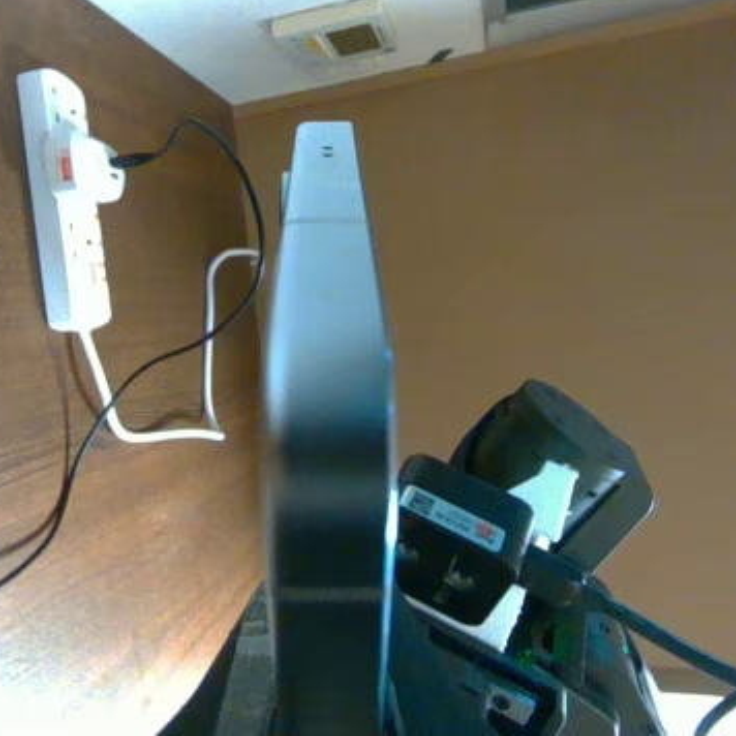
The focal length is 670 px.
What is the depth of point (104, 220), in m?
0.627
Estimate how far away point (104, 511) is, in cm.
58.5
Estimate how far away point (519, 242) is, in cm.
87.9
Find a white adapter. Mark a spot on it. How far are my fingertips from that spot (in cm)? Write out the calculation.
Where the fingertips would meet: pixel (327, 602), depth ≈ 9.5 cm
White adapter: pixel (77, 180), depth ≈ 51.0 cm
Ahead = object depth − fingertip depth = 51.0 − 9.5 = 41.5 cm
Right of the fingertips ≈ -19.5 cm
Down from the fingertips ≈ -17.3 cm
Total distance = √(ahead² + right² + down²) = √(41.5² + (-19.5)² + (-17.3)²) = 49.0 cm
